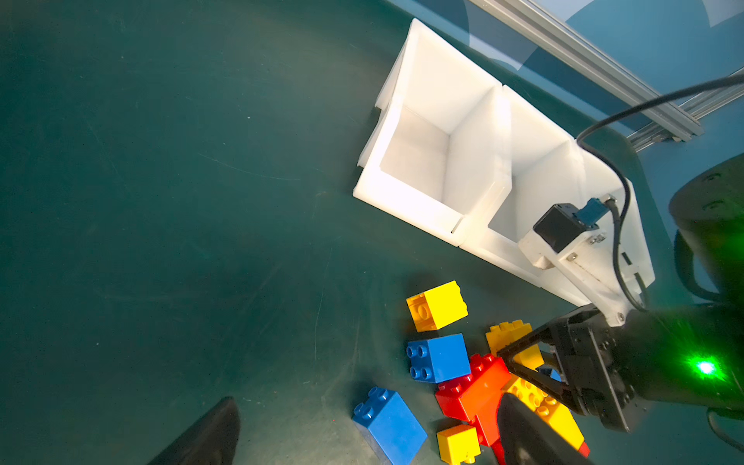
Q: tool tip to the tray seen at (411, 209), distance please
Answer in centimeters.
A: 17.8cm
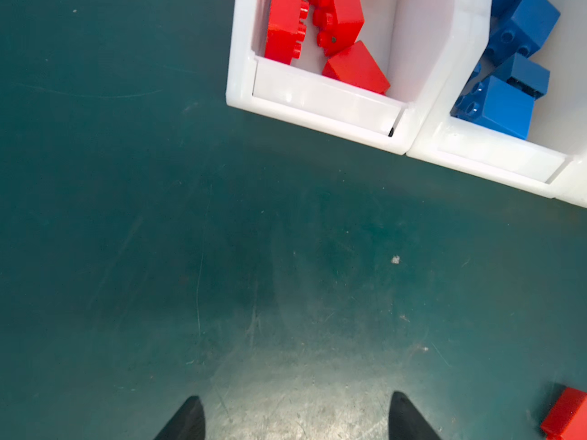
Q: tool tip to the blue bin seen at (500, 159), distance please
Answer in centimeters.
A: 19.3cm
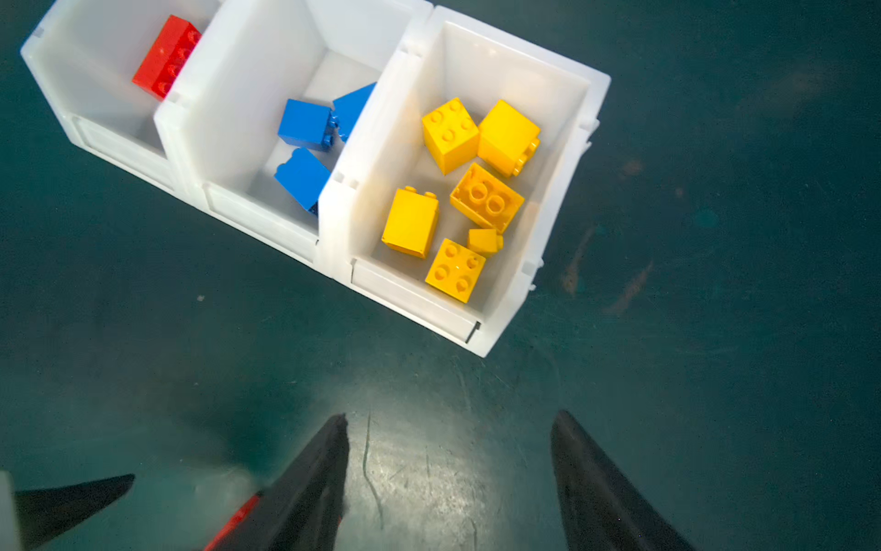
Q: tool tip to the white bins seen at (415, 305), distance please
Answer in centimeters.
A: 12.2cm
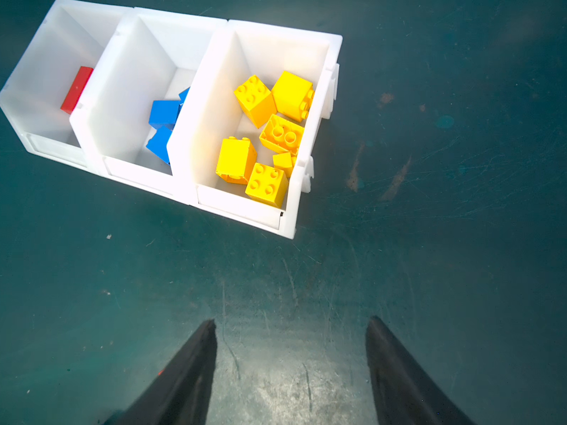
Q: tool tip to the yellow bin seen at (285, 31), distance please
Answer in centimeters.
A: 26.3cm
